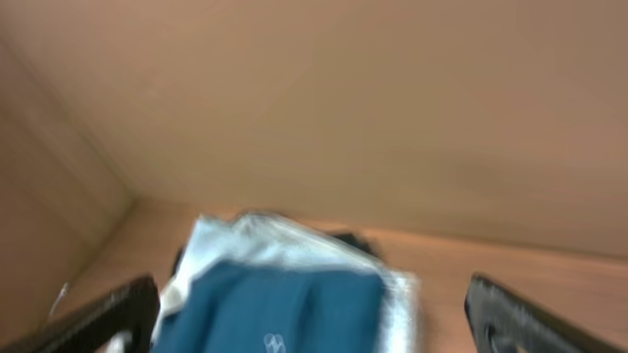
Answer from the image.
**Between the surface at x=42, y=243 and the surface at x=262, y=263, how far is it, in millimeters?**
approx. 334 millimeters

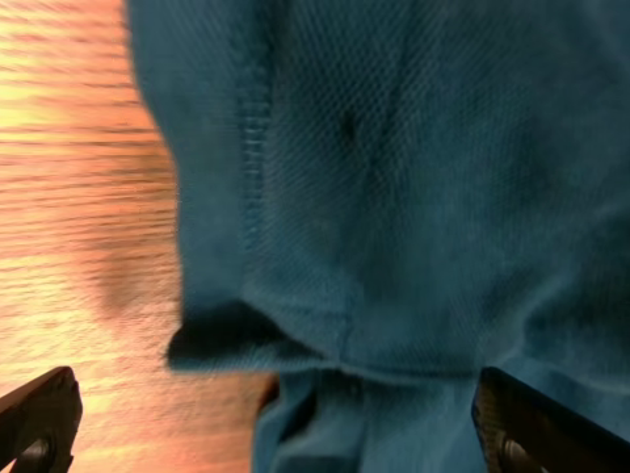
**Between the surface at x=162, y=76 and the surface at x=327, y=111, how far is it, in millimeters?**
approx. 36 millimeters

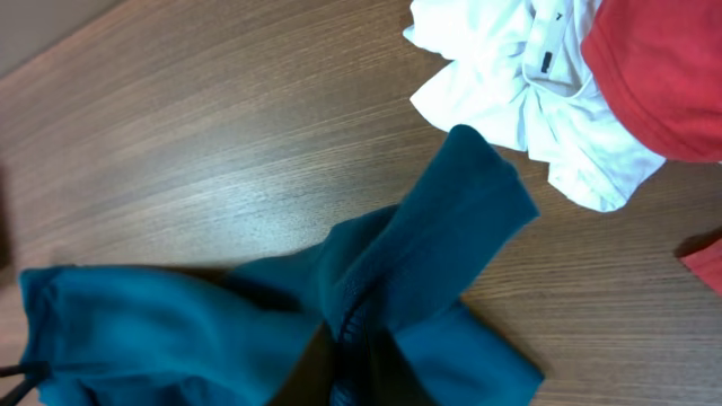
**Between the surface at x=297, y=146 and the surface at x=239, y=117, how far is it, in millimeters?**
approx. 73 millimeters

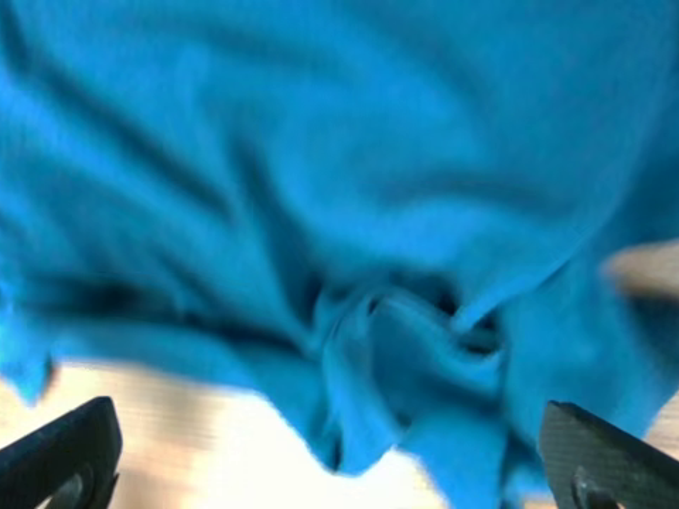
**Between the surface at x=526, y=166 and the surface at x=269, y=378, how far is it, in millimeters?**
approx. 211 millimeters

